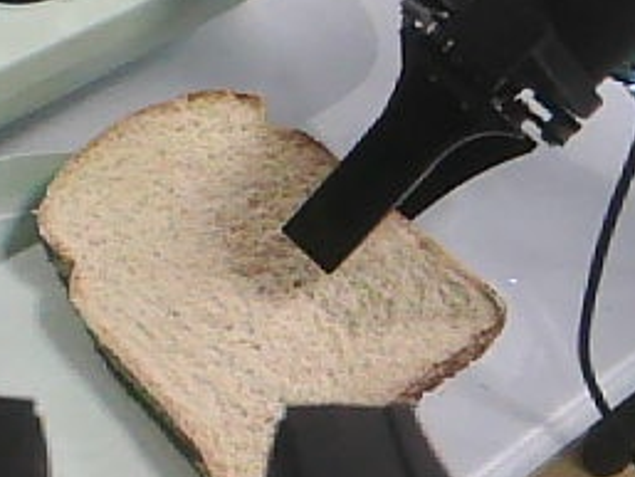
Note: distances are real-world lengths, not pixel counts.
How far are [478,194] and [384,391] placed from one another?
0.126m

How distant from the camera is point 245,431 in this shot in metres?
0.362

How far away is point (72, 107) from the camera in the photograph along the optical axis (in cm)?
45.3

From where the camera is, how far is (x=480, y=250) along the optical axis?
458mm

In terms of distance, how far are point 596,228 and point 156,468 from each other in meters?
0.197

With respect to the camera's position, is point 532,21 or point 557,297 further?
point 557,297

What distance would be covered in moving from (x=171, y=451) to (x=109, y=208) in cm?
8.1

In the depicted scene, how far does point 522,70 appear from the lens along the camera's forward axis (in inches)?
13.57

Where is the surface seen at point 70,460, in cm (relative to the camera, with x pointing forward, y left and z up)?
(37.1, 7.6, -6.9)

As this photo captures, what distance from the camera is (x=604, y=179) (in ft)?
1.605

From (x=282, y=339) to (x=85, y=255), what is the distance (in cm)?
6.9

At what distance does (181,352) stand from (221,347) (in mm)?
12

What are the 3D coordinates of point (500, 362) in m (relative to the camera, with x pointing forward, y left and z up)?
(0.432, -0.062, -0.042)

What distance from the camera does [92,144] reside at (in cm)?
40.4

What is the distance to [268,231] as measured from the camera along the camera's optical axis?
1.311 feet

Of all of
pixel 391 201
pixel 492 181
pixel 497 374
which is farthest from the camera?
pixel 492 181

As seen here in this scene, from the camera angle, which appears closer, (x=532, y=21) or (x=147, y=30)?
(x=532, y=21)

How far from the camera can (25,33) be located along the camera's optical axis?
0.393 metres

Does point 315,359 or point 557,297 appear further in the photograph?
point 557,297

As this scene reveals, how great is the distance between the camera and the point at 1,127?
1.362 feet

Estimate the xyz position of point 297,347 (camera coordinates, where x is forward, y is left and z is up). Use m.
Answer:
(0.379, 0.006, -0.034)

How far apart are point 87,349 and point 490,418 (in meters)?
0.137

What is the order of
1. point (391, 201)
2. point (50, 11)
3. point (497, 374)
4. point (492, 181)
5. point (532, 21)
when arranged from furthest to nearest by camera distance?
point (492, 181) → point (497, 374) → point (50, 11) → point (391, 201) → point (532, 21)
